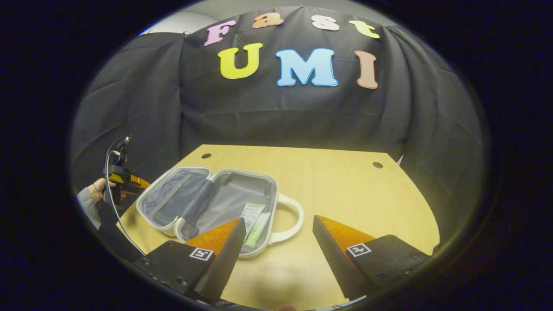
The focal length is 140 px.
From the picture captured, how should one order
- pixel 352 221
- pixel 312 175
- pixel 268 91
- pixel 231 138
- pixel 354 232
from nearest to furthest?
pixel 354 232 → pixel 352 221 → pixel 312 175 → pixel 268 91 → pixel 231 138

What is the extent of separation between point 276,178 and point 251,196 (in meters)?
0.137

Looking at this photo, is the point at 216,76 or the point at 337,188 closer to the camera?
the point at 337,188

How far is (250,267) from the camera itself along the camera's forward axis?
0.231 m

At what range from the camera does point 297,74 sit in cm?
58.8

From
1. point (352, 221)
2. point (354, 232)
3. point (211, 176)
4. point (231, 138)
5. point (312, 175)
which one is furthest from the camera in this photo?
point (231, 138)

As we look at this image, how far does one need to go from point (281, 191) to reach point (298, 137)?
18.53 inches

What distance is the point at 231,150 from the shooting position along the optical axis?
0.763m

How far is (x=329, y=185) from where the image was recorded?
470mm

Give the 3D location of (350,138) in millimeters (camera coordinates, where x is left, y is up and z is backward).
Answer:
(-452, 202, -746)

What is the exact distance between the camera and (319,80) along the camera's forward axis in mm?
587

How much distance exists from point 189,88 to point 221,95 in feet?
0.907

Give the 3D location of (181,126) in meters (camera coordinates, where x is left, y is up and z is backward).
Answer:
(0.699, 0.360, -0.856)

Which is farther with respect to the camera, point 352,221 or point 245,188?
point 245,188

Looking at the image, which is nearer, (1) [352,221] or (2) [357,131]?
(1) [352,221]

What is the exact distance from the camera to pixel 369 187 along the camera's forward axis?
0.438m

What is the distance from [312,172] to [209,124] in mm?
740

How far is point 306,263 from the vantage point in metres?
0.238

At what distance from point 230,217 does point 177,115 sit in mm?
940

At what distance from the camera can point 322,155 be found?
2.157 feet

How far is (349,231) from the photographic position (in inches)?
3.95

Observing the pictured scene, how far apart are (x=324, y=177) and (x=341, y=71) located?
2.103ft

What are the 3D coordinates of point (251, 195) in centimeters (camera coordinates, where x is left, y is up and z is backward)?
(7.1, -9.2, -42.3)
